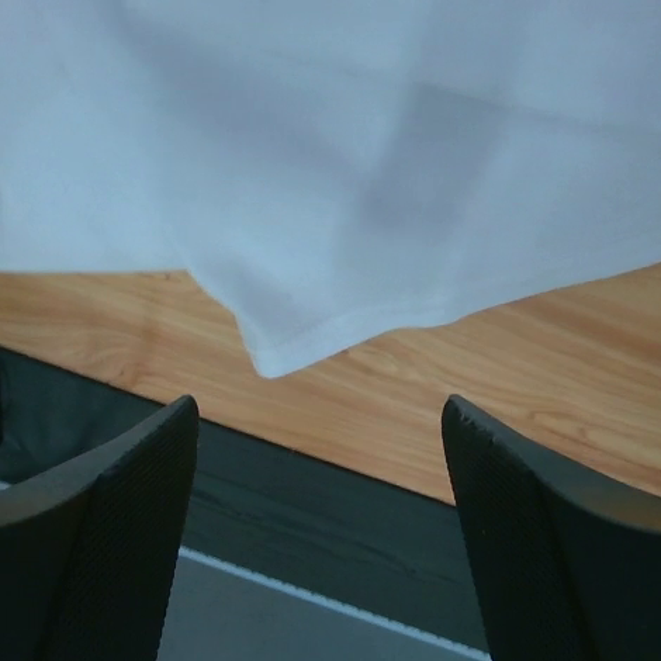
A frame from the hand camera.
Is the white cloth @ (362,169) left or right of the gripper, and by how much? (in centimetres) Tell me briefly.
1.5 centimeters right, more or less.
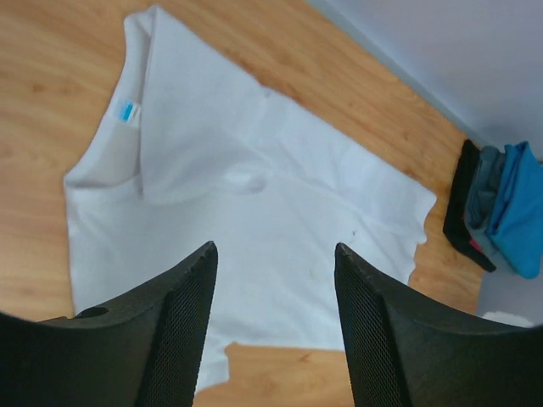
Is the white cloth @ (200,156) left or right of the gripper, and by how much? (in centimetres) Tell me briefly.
9.2 centimeters left, more or less.
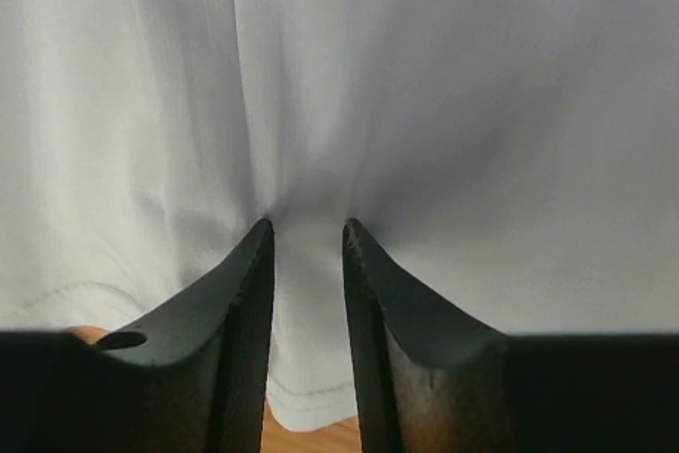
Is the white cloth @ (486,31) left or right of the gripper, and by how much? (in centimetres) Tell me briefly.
3.5 centimeters right, more or less.
